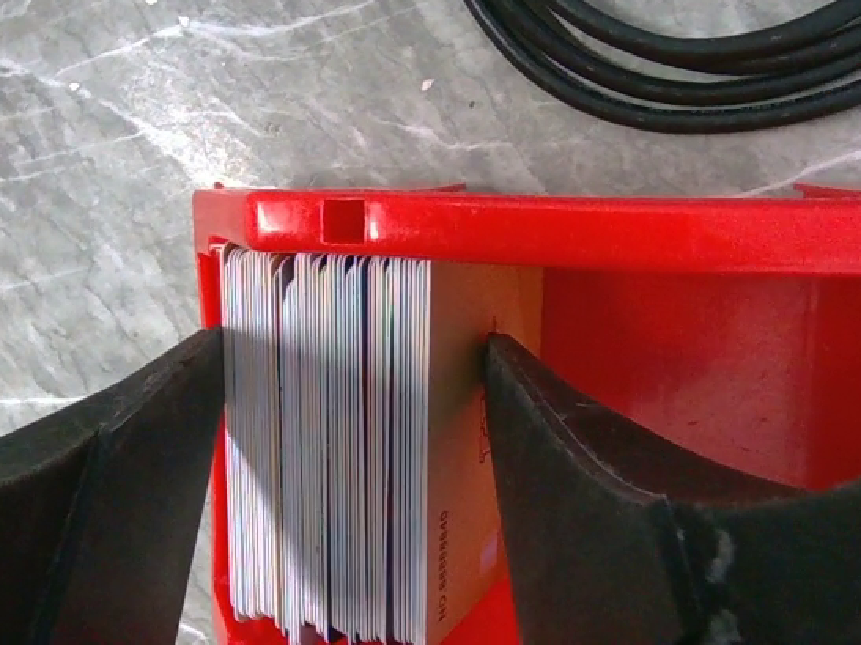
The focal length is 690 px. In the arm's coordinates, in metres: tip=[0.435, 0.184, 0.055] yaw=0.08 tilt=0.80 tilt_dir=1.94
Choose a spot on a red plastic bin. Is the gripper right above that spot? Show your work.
Red plastic bin: pixel (798, 331)
Spot straight below the gripper: (351, 349)
Gap right in the picture ≈ 0.096 m
Gap up in the picture ≈ 0.002 m
Picture right, in the arm's axes = (cos(yaw), sin(yaw)) = (cos(0.08), sin(0.08)) = (0.997, 0.080)
Picture up, in the arm's axes = (-sin(yaw), cos(yaw)) = (-0.080, 0.997)
Move = gap right * picture right + gap up * picture up = 0.096 * (0.997, 0.080) + 0.002 * (-0.080, 0.997) = (0.096, 0.010) m
Goal = tip + move = (0.435, 0.184) + (0.096, 0.010) = (0.531, 0.194) m
Distance to move = sqrt(0.096^2 + 0.010^2) = 0.097 m
Lined up (within 0.02 m)? 0.097 >= 0.02, so no
